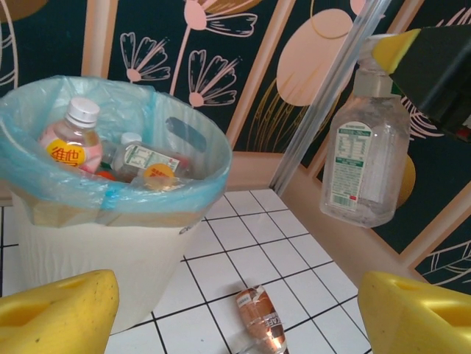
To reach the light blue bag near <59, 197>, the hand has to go left.
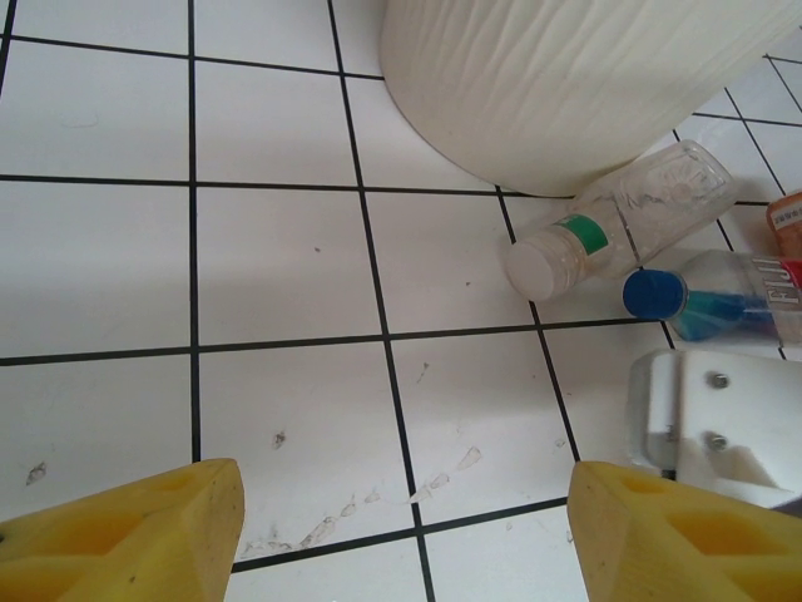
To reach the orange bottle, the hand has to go right.
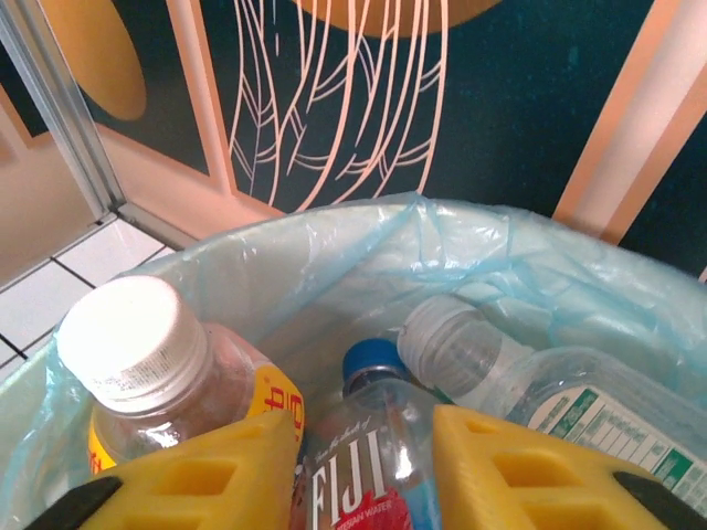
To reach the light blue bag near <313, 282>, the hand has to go left.
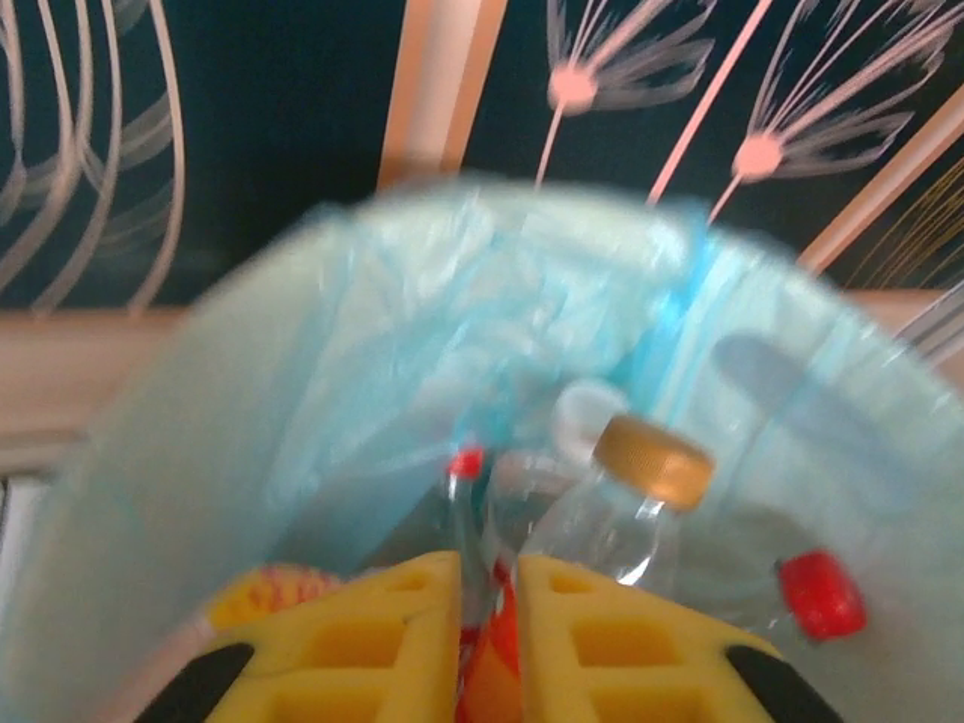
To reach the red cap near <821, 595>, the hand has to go right.
